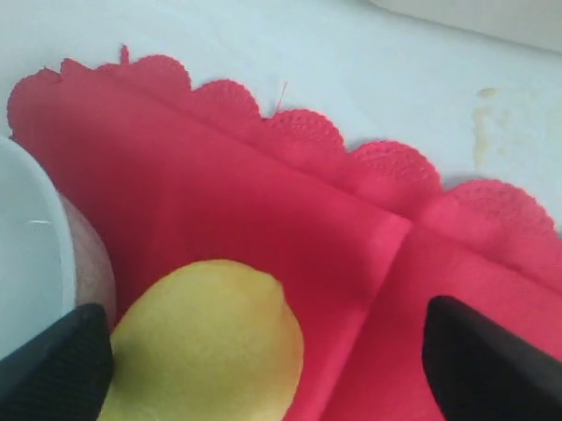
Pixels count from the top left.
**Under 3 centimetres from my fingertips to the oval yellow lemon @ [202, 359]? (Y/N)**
Y.

